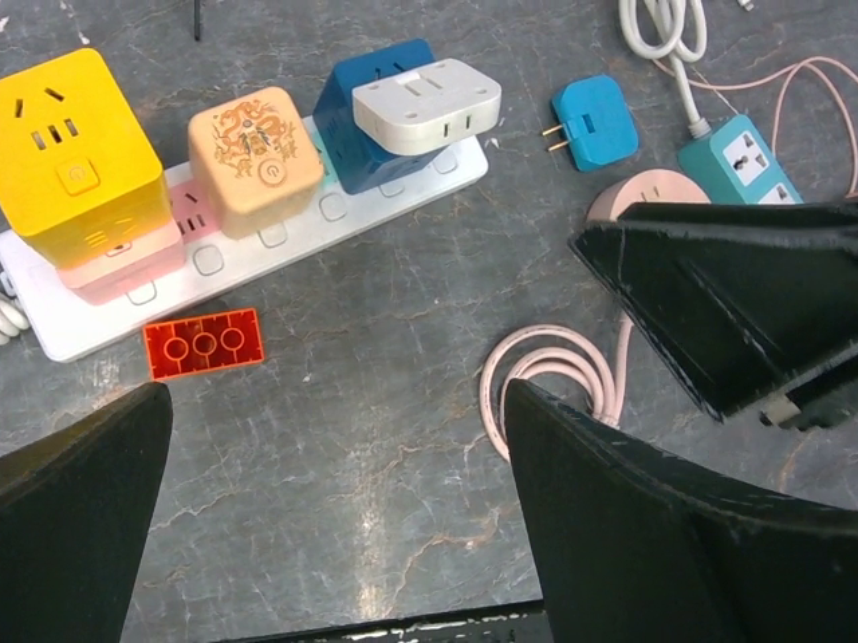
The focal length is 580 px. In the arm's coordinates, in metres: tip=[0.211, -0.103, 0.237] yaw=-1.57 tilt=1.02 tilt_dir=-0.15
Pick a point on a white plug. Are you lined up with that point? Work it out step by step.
White plug: at (431, 106)
Spot straight below the gripper: (253, 392)
Gap right in the image ≈ 0.070 m
Gap up in the image ≈ 0.135 m
Image right, in the arm's axes = (cos(yaw), sin(yaw)) = (cos(-1.57), sin(-1.57)) = (0.001, -1.000)
Image up, in the arm's axes = (-sin(yaw), cos(yaw)) = (1.000, 0.001)
Move = gap right × image right + gap up × image up = 0.070 × (0.001, -1.000) + 0.135 × (1.000, 0.001) = (0.135, -0.070) m
New position = tip + move = (0.211, -0.103) + (0.135, -0.070) = (0.346, -0.173) m
Distance to move = √(0.135² + (-0.070)²) = 0.152 m
Lined up (within 0.02 m)? 0.152 ≥ 0.02, so no
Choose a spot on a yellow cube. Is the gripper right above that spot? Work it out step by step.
Yellow cube: at (63, 154)
Spot straight below the gripper: (253, 392)
Gap right in the image ≈ -0.085 m
Gap up in the image ≈ 0.089 m
Image right, in the arm's axes = (cos(yaw), sin(yaw)) = (cos(-1.57), sin(-1.57)) = (0.001, -1.000)
Image up, in the arm's axes = (-sin(yaw), cos(yaw)) = (1.000, 0.001)
Move = gap right × image right + gap up × image up = -0.085 × (0.001, -1.000) + 0.089 × (1.000, 0.001) = (0.089, 0.085) m
New position = tip + move = (0.211, -0.103) + (0.089, 0.085) = (0.300, -0.018) m
Distance to move = √(0.089² + 0.085²) = 0.123 m
Lined up (within 0.02 m)? 0.123 ≥ 0.02, so no
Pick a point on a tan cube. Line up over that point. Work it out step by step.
Tan cube: at (252, 154)
Spot straight below the gripper: (253, 392)
Gap right in the image ≈ -0.010 m
Gap up in the image ≈ 0.120 m
Image right, in the arm's axes = (cos(yaw), sin(yaw)) = (cos(-1.57), sin(-1.57)) = (0.001, -1.000)
Image up, in the arm's axes = (-sin(yaw), cos(yaw)) = (1.000, 0.001)
Move = gap right × image right + gap up × image up = -0.010 × (0.001, -1.000) + 0.120 × (1.000, 0.001) = (0.120, 0.010) m
New position = tip + move = (0.211, -0.103) + (0.120, 0.010) = (0.331, -0.093) m
Distance to move = √(0.120² + 0.010²) = 0.120 m
Lined up already (within 0.02 m)? 0.120 ≥ 0.02, so no
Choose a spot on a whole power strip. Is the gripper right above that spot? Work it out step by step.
Whole power strip: at (79, 327)
Spot straight below the gripper: (253, 392)
Gap right in the image ≈ -0.099 m
Gap up in the image ≈ 0.037 m
Image right, in the arm's axes = (cos(yaw), sin(yaw)) = (cos(-1.57), sin(-1.57)) = (0.001, -1.000)
Image up, in the arm's axes = (-sin(yaw), cos(yaw)) = (1.000, 0.001)
Move = gap right × image right + gap up × image up = -0.099 × (0.001, -1.000) + 0.037 × (1.000, 0.001) = (0.037, 0.099) m
New position = tip + move = (0.211, -0.103) + (0.037, 0.099) = (0.248, -0.004) m
Distance to move = √(0.037² + 0.099²) = 0.106 m
Lined up (within 0.02 m)? 0.106 ≥ 0.02, so no
